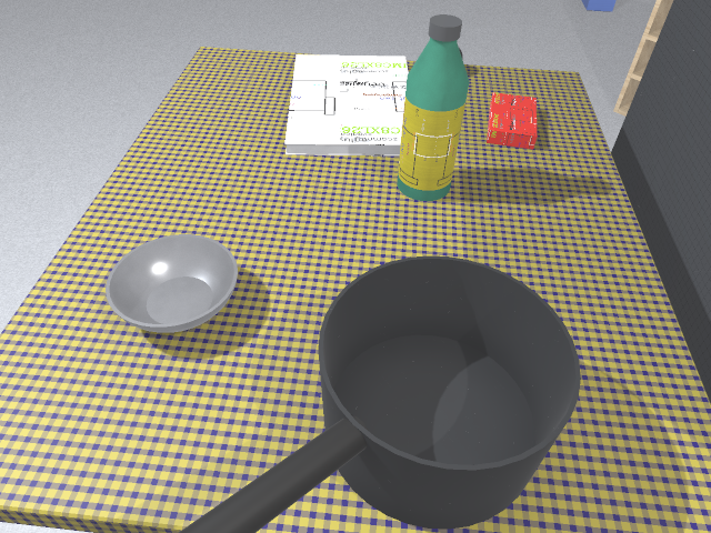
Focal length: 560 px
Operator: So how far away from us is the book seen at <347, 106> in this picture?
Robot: 739 millimetres
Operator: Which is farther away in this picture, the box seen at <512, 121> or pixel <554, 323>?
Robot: the box seen at <512, 121>
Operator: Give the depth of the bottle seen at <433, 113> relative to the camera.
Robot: 549 millimetres
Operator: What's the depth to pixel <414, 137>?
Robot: 575 millimetres
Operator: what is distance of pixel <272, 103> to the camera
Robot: 770 millimetres
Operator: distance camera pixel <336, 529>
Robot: 374 millimetres
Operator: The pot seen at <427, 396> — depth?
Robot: 443 millimetres
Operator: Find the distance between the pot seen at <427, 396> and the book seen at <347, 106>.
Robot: 439 millimetres
